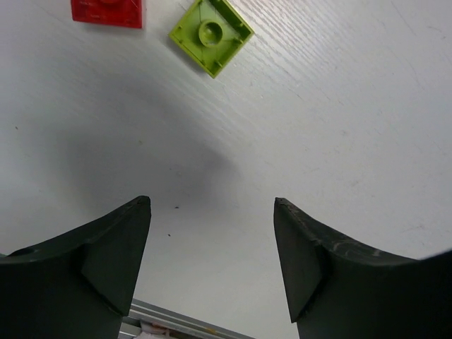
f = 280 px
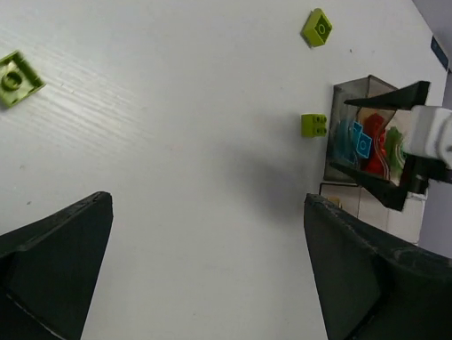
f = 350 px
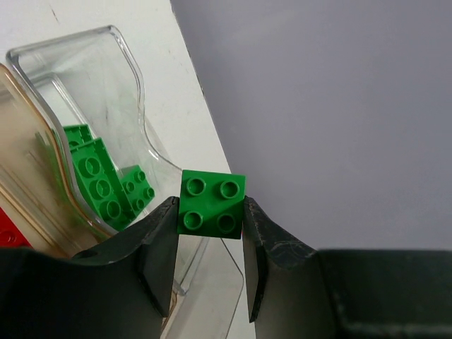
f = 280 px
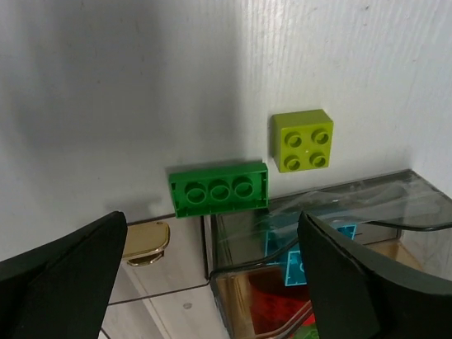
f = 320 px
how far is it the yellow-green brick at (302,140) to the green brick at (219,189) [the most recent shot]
Roughly 6.5 centimetres in a straight line.
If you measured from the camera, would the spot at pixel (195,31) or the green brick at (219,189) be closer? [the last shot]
It looks like the spot at pixel (195,31) is nearer.
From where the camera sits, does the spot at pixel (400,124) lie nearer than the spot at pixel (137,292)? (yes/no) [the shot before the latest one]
No.
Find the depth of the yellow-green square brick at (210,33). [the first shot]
14.6 centimetres, roughly.
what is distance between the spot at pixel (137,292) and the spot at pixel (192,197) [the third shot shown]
6.5 centimetres
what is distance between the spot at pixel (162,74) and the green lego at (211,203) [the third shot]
About 21.7 centimetres apart.
